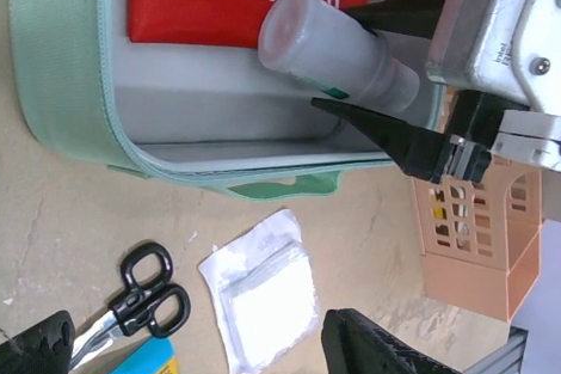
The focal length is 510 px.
Judging by the image, how wide do you think the white bottle is? Answer: ~40mm
distance from camera to the white bottle? Answer: ~271mm
